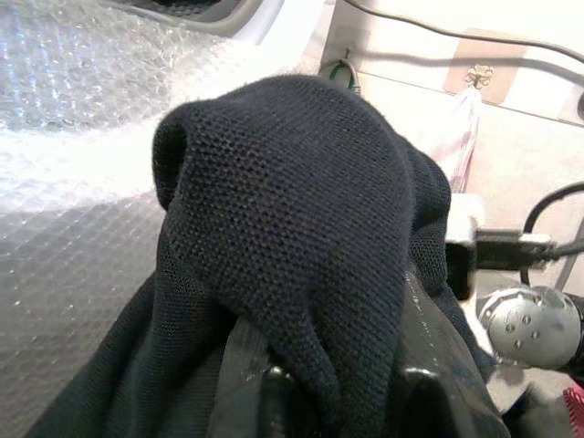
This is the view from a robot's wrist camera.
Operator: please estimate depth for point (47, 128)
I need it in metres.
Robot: 0.19 metres
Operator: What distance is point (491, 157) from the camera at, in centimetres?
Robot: 51 centimetres
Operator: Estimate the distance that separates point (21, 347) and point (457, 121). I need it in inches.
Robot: 20 inches
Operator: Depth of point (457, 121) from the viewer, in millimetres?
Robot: 503 millimetres
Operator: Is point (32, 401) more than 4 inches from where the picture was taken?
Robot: Yes
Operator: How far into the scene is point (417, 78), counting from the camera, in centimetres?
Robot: 53 centimetres
